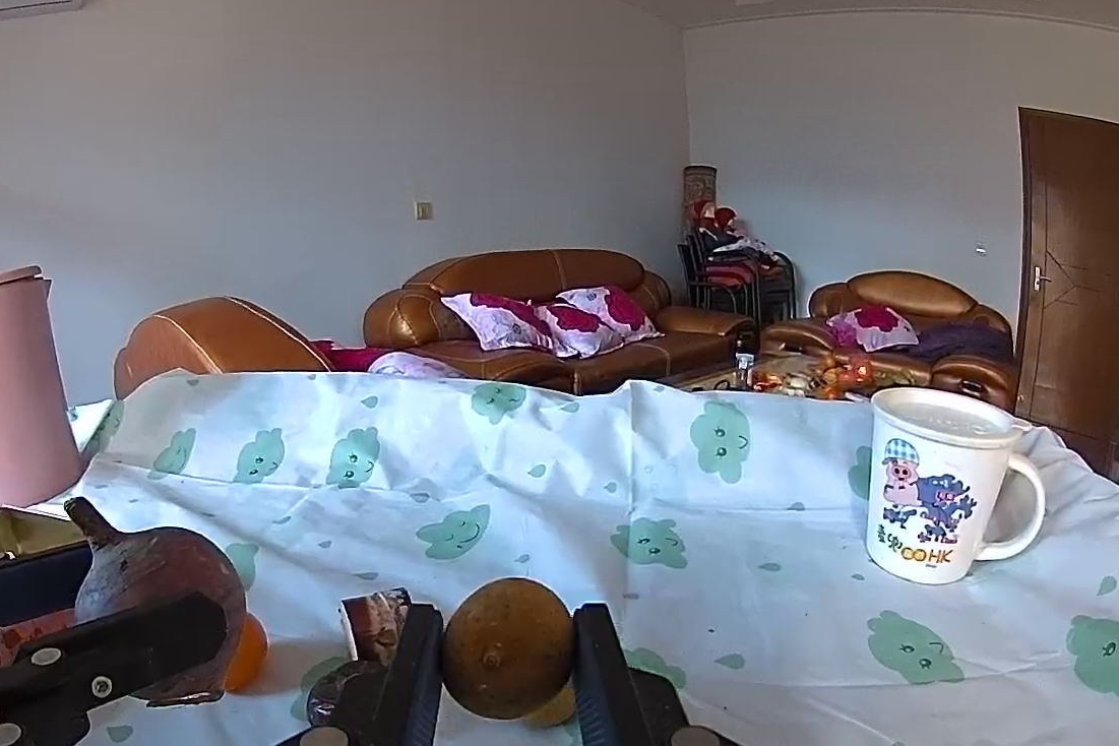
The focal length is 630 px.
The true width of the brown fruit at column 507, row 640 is 24 millimetres.
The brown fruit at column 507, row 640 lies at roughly 107 millimetres from the camera.
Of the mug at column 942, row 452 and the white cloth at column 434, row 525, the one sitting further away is the white cloth.
